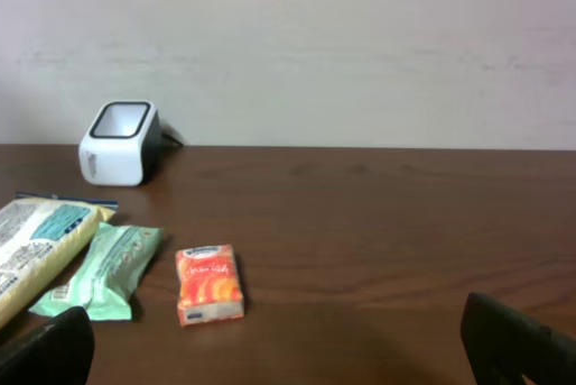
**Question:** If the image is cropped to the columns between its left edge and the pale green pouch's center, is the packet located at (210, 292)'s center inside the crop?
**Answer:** no

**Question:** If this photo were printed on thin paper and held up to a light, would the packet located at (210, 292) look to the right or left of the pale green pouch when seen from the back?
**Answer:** left

